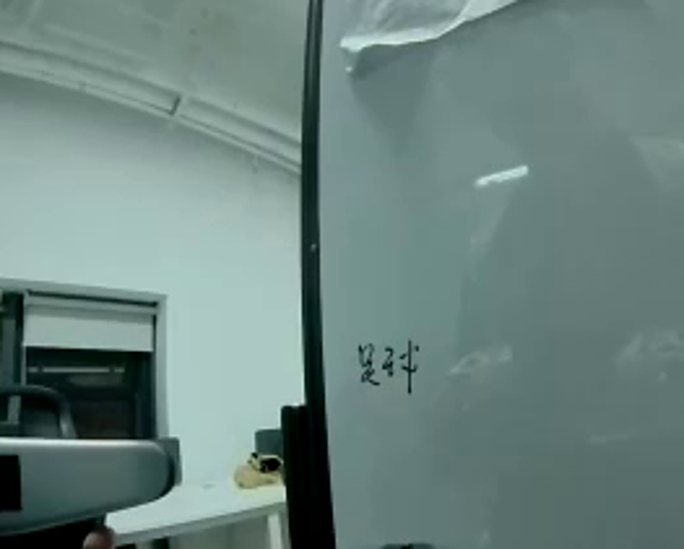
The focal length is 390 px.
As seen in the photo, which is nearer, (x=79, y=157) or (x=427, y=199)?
(x=427, y=199)

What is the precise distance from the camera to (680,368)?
119 millimetres

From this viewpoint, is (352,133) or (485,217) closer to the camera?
(485,217)

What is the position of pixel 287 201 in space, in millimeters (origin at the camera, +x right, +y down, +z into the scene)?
(-389, -520, 2877)

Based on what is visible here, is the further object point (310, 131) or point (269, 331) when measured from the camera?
point (269, 331)

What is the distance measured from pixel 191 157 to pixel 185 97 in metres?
0.388

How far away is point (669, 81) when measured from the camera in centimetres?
14.2

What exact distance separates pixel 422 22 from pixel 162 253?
228.8 cm

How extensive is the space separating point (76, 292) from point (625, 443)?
2.396 meters

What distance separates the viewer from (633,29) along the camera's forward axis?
15.8cm

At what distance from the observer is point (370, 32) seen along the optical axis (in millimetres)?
304

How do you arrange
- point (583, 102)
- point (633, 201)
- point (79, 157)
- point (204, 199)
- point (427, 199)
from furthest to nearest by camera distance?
point (204, 199) > point (79, 157) > point (427, 199) > point (583, 102) > point (633, 201)

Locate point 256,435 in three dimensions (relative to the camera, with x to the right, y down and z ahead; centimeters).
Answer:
(-53.3, 93.3, 220.5)

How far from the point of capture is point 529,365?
0.167 meters

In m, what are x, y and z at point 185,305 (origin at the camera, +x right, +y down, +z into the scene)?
(-0.910, 0.160, 2.278)

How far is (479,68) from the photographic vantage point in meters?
0.222

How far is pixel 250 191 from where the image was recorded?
8.917 ft

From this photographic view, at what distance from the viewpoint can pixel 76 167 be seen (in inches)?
81.91

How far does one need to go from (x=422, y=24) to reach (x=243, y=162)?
263.3cm

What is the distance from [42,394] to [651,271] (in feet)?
4.593

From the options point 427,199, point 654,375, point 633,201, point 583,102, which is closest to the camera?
point 654,375

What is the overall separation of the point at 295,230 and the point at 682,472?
2.812 meters

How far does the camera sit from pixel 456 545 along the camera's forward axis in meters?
0.171
